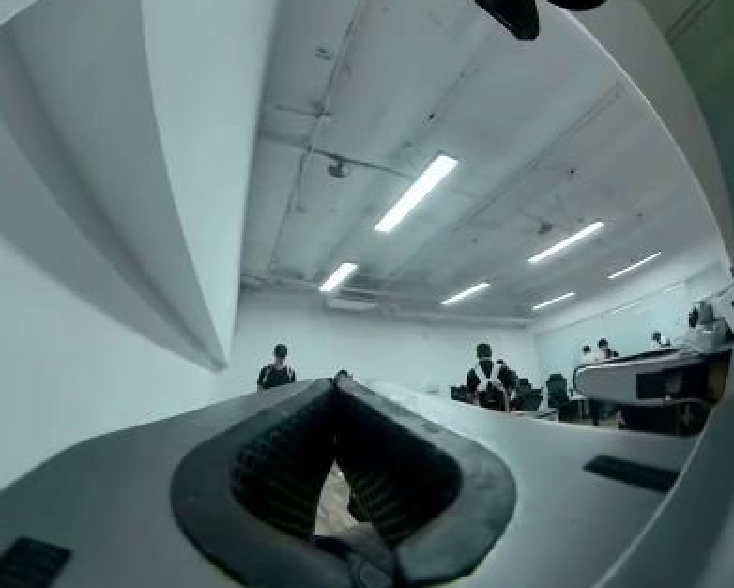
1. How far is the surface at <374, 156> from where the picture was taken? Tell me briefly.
Around 2.80 metres.
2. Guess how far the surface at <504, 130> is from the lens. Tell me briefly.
That's 2.58 metres.
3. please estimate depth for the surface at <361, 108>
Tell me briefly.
About 2.19 metres from the camera.
